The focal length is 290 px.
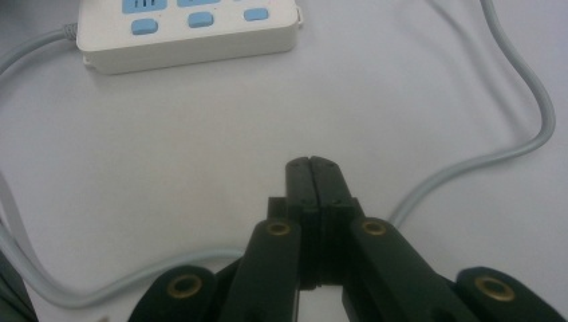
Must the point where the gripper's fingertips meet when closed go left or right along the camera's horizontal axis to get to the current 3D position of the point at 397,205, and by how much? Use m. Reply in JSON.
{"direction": "right", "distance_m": 0.070}

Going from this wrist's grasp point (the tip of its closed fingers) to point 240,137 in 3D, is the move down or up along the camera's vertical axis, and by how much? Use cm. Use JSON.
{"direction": "up", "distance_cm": 2.4}

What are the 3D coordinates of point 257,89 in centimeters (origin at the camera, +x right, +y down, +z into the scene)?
(-2.0, -5.7, 23.3)

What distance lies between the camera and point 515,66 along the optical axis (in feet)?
0.791

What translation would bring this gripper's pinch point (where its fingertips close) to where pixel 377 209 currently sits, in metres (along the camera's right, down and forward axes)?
(0.055, 0.027, 0.088)

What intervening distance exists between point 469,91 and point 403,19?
87mm

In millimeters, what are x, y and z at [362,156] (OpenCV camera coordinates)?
(58, -3, 214)

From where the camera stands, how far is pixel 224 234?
19.3 centimetres

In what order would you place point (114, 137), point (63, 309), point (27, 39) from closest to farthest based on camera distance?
point (63, 309)
point (114, 137)
point (27, 39)

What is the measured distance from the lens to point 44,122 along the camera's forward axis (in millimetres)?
219

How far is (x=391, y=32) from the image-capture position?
25.4 cm

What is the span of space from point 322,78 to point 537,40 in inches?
7.67

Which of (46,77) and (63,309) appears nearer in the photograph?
(63,309)

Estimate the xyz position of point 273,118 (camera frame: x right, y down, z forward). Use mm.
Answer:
(-7, -32, 224)

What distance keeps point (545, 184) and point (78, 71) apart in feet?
1.207

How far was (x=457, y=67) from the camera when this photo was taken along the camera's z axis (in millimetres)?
242

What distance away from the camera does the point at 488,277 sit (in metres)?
0.057

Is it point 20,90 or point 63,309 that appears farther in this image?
point 20,90

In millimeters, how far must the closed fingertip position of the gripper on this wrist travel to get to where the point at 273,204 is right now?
25

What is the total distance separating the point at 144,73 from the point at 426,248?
24.9 cm

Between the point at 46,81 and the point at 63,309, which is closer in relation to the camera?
the point at 63,309

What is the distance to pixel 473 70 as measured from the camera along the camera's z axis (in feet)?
0.793

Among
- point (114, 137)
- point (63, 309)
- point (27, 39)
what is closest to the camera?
point (63, 309)

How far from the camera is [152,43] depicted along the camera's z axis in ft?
0.694

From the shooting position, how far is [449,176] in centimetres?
20.7

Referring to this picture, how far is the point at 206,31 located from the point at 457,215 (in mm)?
222

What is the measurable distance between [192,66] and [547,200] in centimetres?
28.4
